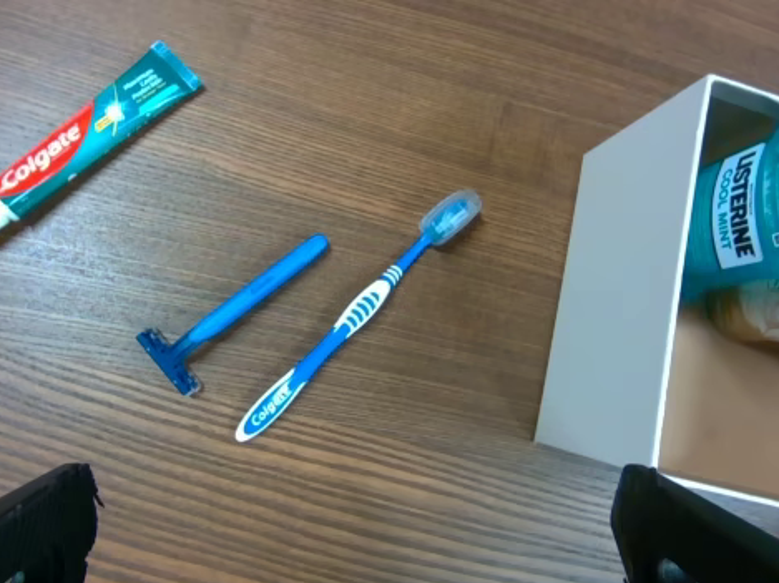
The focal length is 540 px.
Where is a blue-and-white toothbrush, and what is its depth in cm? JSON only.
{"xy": [454, 213], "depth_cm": 30.4}
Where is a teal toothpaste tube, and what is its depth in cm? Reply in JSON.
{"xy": [160, 82], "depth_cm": 29.6}
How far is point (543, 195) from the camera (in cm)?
33.7
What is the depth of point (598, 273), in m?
0.291
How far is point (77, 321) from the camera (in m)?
0.283
